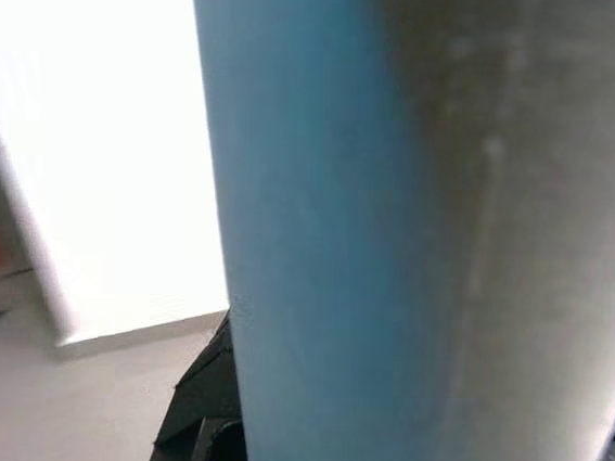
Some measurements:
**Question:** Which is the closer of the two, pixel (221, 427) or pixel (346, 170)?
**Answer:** pixel (346, 170)

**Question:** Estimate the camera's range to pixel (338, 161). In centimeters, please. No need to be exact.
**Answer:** 4

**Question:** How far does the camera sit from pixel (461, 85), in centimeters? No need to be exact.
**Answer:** 4

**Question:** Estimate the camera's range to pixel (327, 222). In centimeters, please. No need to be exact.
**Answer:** 5

